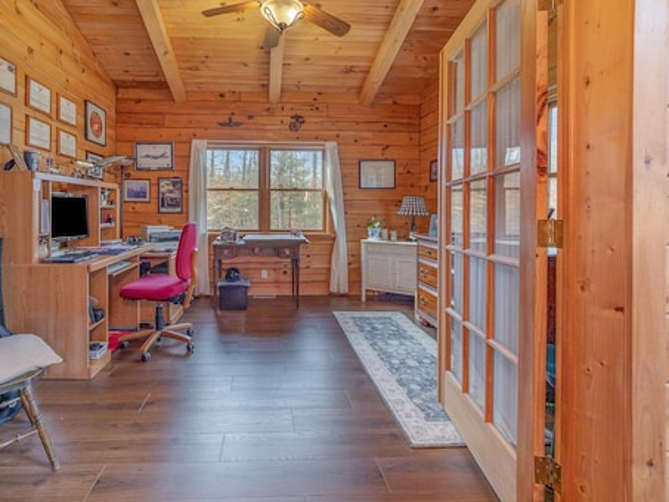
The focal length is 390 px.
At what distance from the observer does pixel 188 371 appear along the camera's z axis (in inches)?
103

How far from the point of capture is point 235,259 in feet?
16.7

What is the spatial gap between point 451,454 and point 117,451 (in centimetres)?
154

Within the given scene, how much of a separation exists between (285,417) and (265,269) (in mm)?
3209

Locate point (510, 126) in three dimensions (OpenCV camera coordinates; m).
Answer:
(0.65, -0.48, 1.55)

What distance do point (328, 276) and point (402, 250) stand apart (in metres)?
1.14

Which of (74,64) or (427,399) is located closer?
(427,399)

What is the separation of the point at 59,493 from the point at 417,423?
1652 millimetres

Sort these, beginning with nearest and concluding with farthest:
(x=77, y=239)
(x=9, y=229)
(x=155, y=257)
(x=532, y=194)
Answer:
(x=532, y=194) → (x=9, y=229) → (x=77, y=239) → (x=155, y=257)

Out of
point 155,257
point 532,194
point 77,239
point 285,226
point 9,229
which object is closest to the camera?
point 532,194

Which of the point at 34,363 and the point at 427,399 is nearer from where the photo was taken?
the point at 34,363

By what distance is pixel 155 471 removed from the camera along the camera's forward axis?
5.30 feet

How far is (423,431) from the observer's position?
206 centimetres

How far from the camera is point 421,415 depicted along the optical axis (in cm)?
223

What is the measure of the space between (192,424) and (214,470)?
0.40 metres

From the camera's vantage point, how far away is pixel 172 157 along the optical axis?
4791 millimetres

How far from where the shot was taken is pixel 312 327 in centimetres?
381

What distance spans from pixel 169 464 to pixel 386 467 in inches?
37.3

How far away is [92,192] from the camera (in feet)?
10.6

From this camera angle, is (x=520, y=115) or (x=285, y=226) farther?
(x=285, y=226)

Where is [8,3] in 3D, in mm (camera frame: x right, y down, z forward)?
(-2361, -1792, 2398)

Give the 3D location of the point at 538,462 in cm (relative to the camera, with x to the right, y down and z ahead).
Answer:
(62, 65, 135)

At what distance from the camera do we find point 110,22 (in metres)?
3.47
